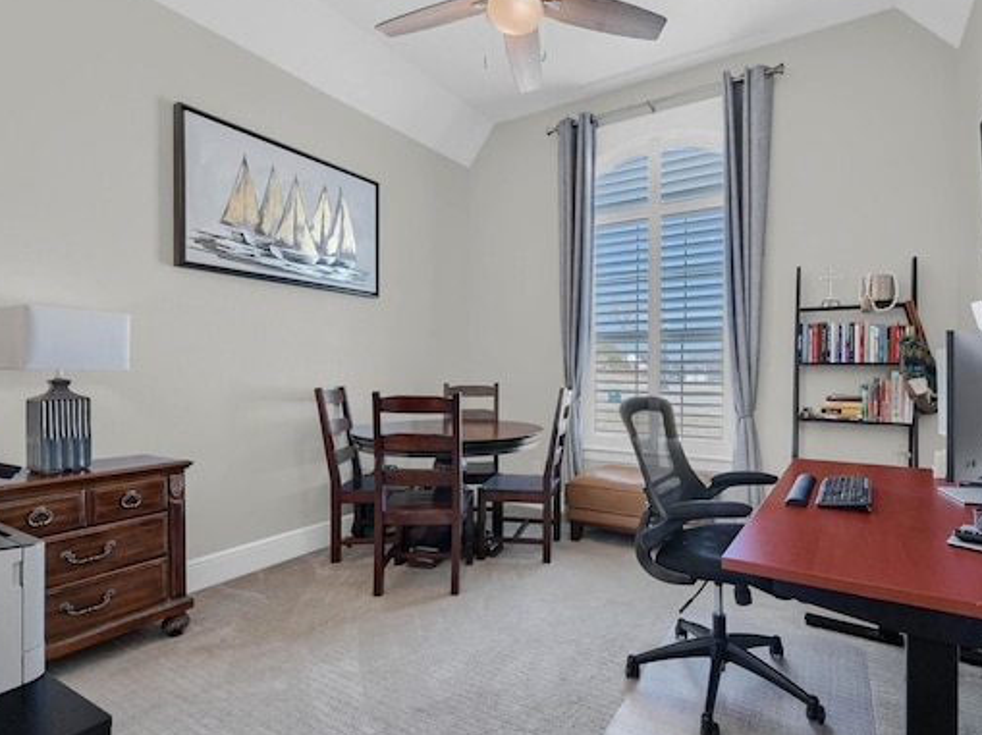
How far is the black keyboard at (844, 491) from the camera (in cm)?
170.7
